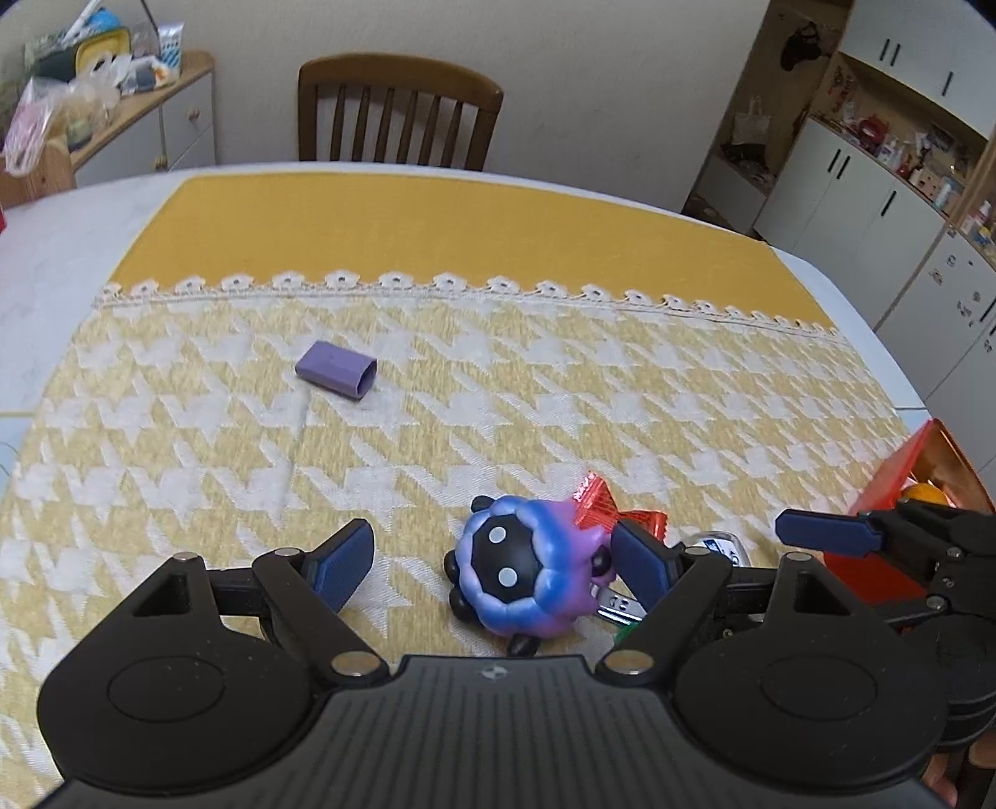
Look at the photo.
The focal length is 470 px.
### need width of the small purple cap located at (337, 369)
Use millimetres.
22 mm

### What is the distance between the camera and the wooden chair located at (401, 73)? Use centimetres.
74.8 cm

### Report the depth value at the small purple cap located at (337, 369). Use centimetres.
21.5 cm

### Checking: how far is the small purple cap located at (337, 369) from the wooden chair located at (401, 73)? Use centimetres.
86.7 cm

